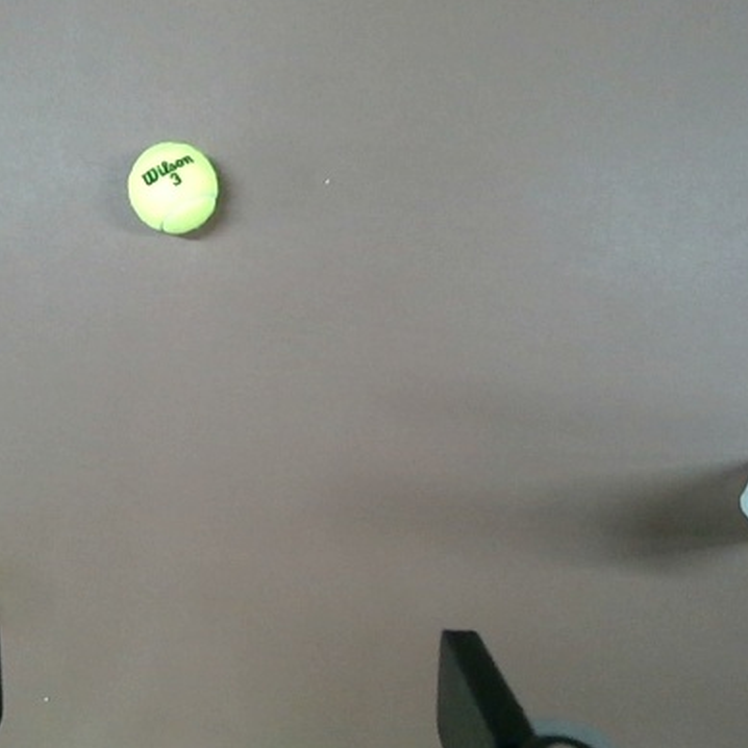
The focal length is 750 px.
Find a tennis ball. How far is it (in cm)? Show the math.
Location: (174, 181)
Opposite edges: (174, 143), (174, 233)
Apparent size = 233 - 143 = 90 px
Physical size ≈ 6.8 cm
Depth = focal length × physical size / apparent size = 750 × 6.8 / 90 = 56.7 cm
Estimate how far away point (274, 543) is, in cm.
66.5
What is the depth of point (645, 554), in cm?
65.7
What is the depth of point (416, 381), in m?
0.638
